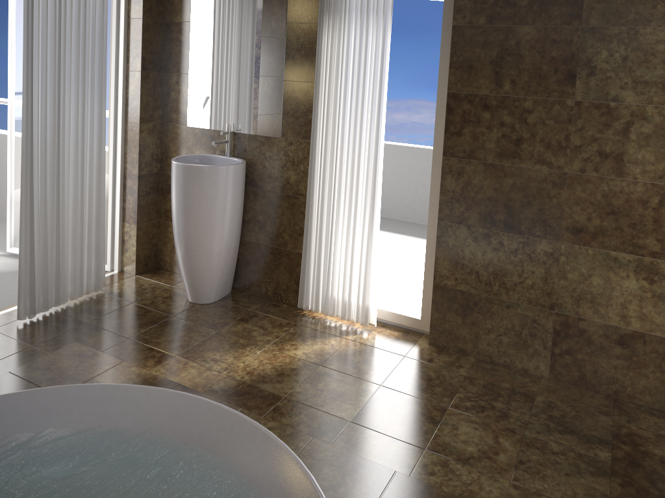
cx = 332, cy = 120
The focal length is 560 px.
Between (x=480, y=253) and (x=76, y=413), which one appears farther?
(x=480, y=253)

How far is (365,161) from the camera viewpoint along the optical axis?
128 inches

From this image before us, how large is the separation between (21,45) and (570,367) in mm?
4119

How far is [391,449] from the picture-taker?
2.26m

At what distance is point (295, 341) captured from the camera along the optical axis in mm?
3106

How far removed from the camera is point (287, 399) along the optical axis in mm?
2558

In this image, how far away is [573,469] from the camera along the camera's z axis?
220 centimetres

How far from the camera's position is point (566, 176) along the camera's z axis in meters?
2.78

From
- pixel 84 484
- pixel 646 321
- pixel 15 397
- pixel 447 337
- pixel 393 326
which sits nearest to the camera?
pixel 84 484

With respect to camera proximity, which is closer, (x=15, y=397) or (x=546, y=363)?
(x=15, y=397)

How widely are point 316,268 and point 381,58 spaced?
4.34 ft

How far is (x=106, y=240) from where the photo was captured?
3.99m

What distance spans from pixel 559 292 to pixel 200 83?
2527 millimetres

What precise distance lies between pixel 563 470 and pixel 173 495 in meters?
1.47

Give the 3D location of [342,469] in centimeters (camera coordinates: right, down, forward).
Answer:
(3, 122, 195)

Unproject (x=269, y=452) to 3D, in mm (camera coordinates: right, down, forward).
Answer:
(-219, 1152, 1944)

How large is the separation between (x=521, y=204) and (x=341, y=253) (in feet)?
3.59

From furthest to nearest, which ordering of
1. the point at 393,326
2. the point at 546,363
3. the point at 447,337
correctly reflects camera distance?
the point at 393,326 > the point at 447,337 > the point at 546,363

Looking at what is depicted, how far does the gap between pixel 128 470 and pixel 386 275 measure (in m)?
2.60

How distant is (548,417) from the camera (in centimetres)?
253

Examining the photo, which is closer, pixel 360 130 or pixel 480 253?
pixel 480 253

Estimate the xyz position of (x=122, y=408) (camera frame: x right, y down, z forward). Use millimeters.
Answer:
(-820, 1128, 2190)

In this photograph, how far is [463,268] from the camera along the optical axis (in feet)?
9.98
